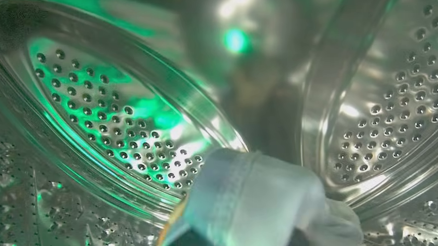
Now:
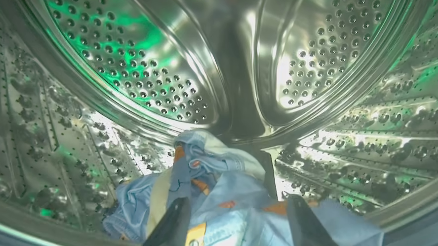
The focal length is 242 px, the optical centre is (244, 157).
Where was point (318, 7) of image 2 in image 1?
[384, 66]
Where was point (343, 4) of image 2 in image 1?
[424, 55]
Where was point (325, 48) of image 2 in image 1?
[393, 113]
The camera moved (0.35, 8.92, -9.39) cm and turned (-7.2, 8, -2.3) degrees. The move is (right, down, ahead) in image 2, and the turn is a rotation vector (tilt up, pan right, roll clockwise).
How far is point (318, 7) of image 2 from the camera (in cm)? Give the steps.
In image 1: (384, 66)
Lens distortion: small
With the camera's turn undone = (384, 66) rotated by (7.2, -8, 2.3) degrees = (352, 42)
Disparity in y = 42 - 7 = 35 px
Pixels from centre = 42 - 157 = -115 px
Depth = (focal length * move down - pixels from centre * move ahead) / disparity = (242 * 8.92 - (-115) * (-9.39)) / 35 = (2158.64 - 1079.85) / 35 = 1078.79 / 35 = 30.8 cm
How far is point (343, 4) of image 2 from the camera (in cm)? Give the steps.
In image 1: (424, 55)
Lens distortion: too large to triangulate
Depth by eye: about 30.5 cm
